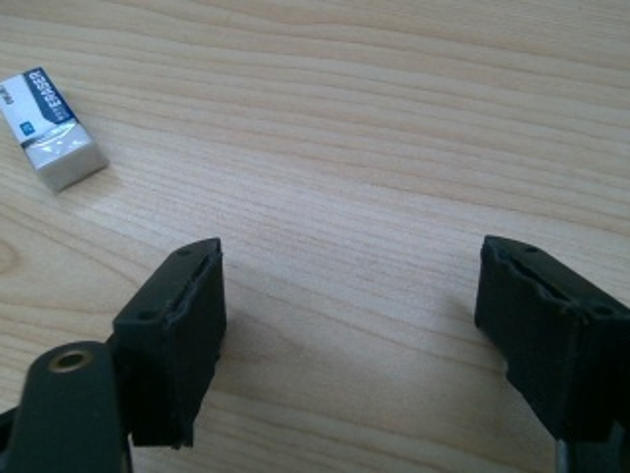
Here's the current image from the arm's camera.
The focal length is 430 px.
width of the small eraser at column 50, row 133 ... 1.7 cm.
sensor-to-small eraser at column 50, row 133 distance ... 12.5 cm.
